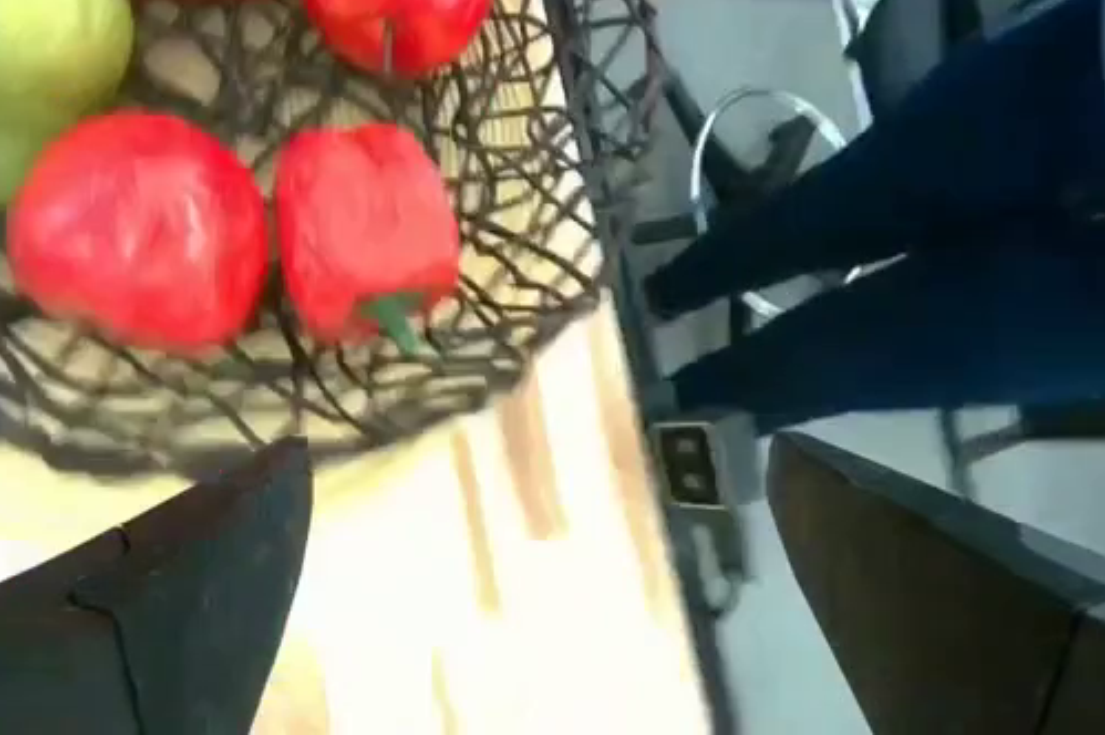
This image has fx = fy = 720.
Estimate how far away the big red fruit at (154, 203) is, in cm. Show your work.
Physical span ≈ 7.4 cm
Opposite edges: (104, 331), (186, 123)
Apparent span = sqrt((186 - 104)^2 + (331 - 123)^2) = 224 px
Depth = focal length * physical span / apparent span = 720 * 7.4 / 224 = 23.8 cm
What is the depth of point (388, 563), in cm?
31.9
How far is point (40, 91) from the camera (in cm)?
22.9
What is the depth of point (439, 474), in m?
0.335
